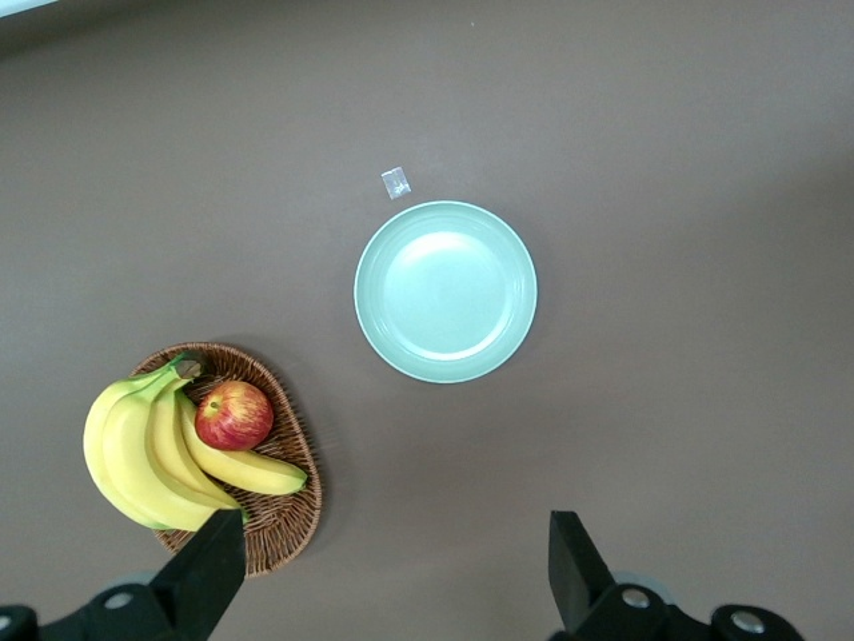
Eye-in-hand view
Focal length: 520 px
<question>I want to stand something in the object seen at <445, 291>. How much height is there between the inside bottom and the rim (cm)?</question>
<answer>About 2.1 cm</answer>
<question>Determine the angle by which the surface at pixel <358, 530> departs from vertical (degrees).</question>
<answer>About 90 degrees</answer>
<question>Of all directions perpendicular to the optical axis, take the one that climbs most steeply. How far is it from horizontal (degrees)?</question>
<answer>About 6 degrees</answer>
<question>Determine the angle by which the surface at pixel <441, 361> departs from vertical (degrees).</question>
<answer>About 61 degrees</answer>
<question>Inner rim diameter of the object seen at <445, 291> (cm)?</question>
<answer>About 18.6 cm</answer>
